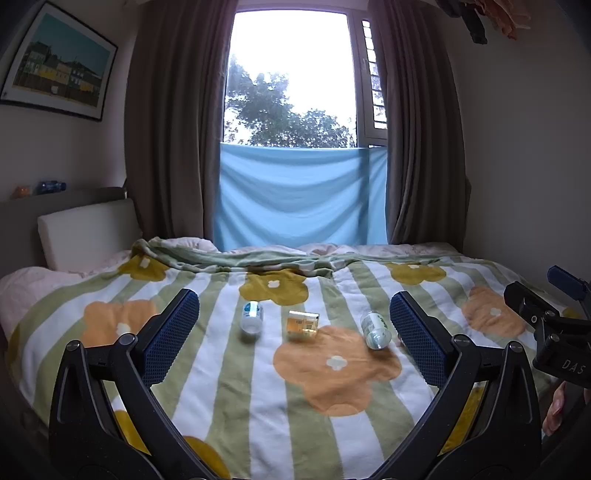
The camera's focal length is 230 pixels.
[request] What depth would a depth sensor at the camera report for the spot at (148, 343)? Measure in m. No need to be exact.
[reply] 0.06
[request] Estimate the camera's range to the spot at (239, 79). Measure in m. No need to be exact.
[reply] 1.23
[request] the spot at (241, 293) further from lens than the spot at (260, 192)
[reply] No.
